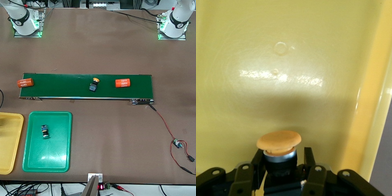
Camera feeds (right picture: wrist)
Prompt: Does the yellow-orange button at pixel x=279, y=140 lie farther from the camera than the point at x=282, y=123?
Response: No

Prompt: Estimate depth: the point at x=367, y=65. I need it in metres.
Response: Depth: 0.194 metres.

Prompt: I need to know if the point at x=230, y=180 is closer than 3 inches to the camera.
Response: No

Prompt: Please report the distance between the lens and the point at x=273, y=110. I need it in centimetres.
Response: The camera is 19.5 centimetres from the point at x=273, y=110.

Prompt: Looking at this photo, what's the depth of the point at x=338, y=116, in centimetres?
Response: The camera is 19.8 centimetres from the point at x=338, y=116.

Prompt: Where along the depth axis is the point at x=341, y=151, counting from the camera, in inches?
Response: The point at x=341, y=151 sits about 7.9 inches away.

